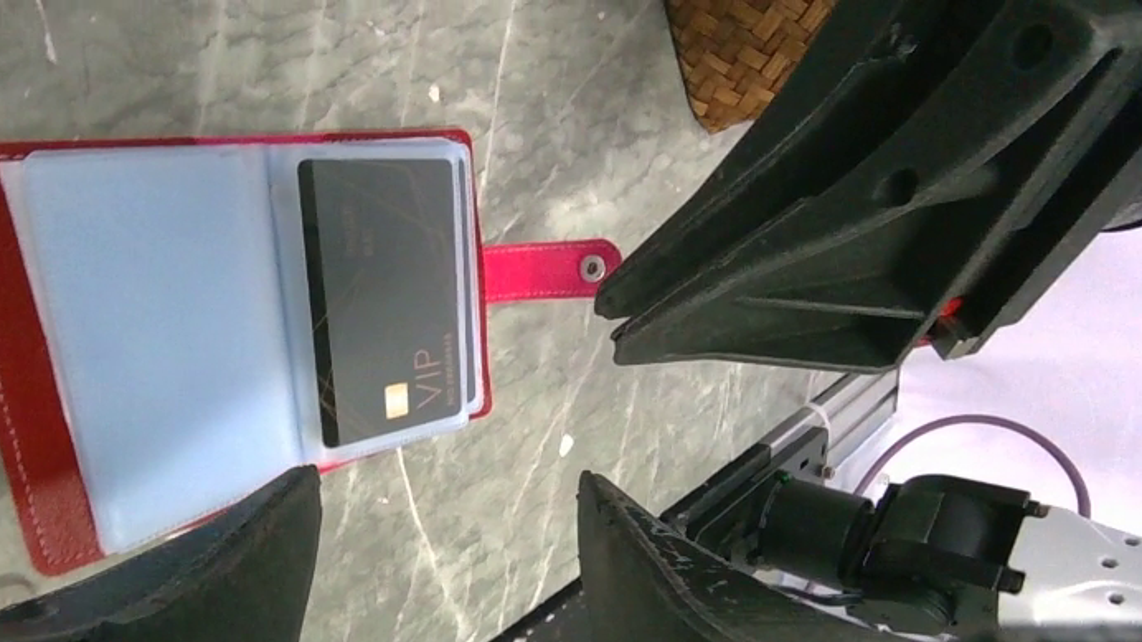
the dark grey credit card or the wicker basket in front: the dark grey credit card
object length the dark grey credit card: 84mm
